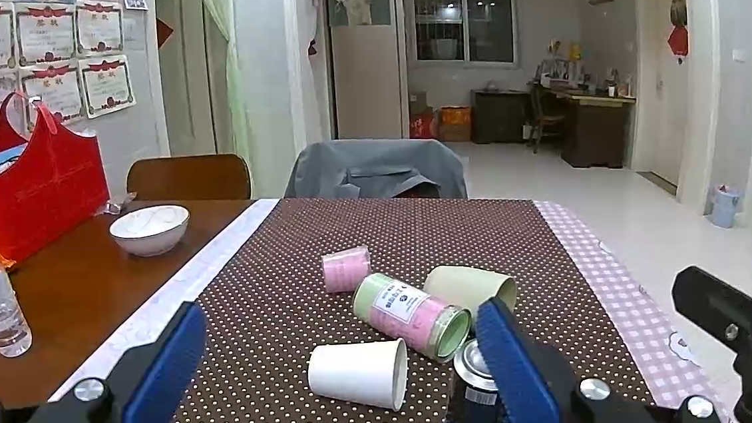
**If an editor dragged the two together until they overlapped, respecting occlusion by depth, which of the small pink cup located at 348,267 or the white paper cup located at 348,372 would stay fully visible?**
The white paper cup.

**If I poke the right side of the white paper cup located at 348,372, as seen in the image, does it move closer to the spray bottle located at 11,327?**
Yes.

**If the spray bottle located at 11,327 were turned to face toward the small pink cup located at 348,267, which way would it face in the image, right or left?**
Right.

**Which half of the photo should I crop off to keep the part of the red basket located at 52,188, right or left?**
Right.

